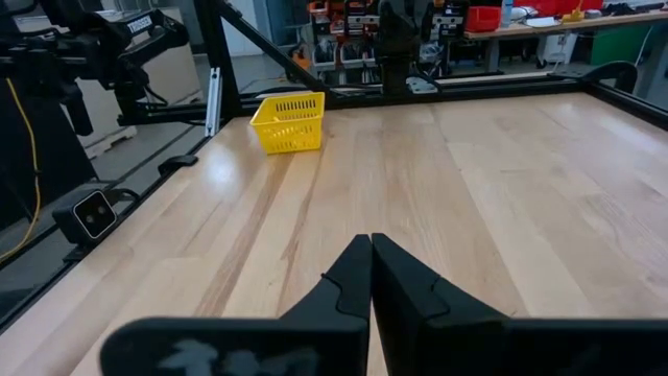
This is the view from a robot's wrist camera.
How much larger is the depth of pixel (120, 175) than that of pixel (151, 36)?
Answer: ~181.0 centimetres
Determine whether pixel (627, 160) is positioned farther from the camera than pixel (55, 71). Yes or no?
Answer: No
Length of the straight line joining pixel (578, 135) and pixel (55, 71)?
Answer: ~82.4 centimetres
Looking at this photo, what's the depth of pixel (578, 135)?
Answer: ~48.8 centimetres
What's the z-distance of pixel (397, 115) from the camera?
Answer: ~64.3 centimetres
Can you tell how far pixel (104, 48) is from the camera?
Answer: ~66.7 centimetres
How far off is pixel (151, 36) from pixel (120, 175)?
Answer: ~221.2 centimetres
